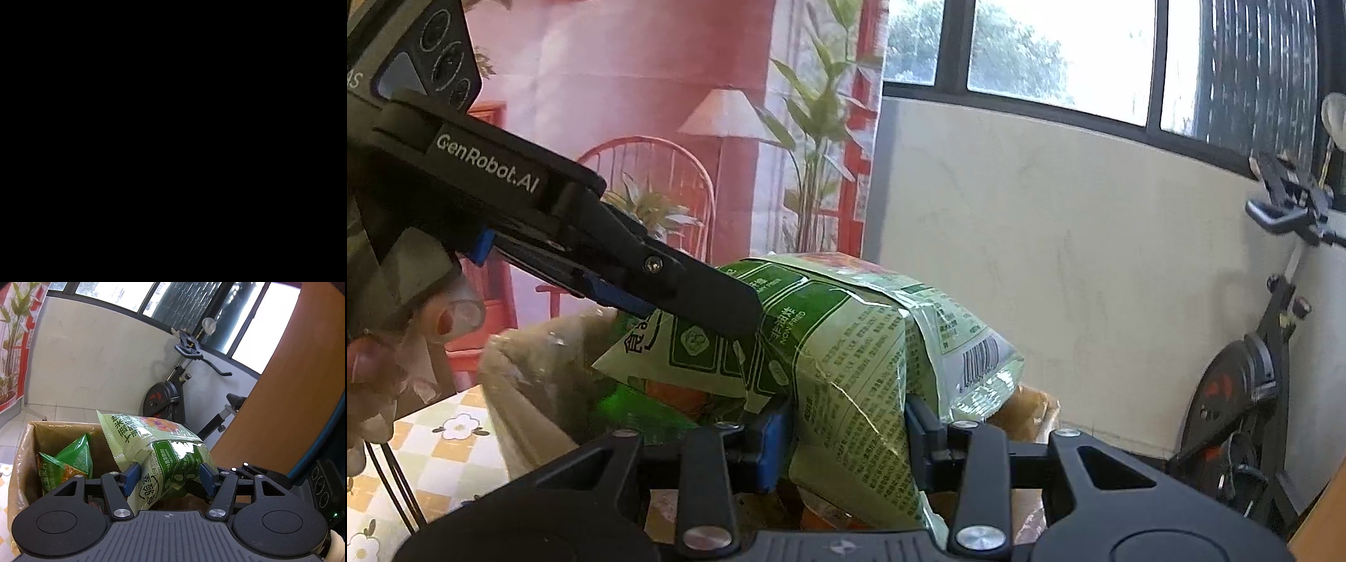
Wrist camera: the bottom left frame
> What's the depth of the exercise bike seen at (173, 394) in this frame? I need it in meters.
The exercise bike seen at (173, 394) has a depth from the camera of 1.259 m.
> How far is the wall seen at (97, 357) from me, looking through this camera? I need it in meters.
From where the picture was taken, the wall seen at (97, 357) is about 1.142 m away.
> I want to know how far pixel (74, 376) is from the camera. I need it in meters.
The range from the camera to pixel (74, 376) is 1.106 m.
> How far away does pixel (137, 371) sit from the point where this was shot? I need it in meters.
Pixel (137, 371) is at a depth of 1.443 m.
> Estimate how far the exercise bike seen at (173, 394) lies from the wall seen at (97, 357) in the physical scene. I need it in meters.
The Euclidean distance from the wall seen at (97, 357) to the exercise bike seen at (173, 394) measures 0.704 m.
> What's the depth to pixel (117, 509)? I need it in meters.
Pixel (117, 509) lies at roughly 0.060 m from the camera.
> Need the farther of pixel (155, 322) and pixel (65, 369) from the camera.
Given pixel (155, 322) and pixel (65, 369), the farther one from the lens is pixel (155, 322).
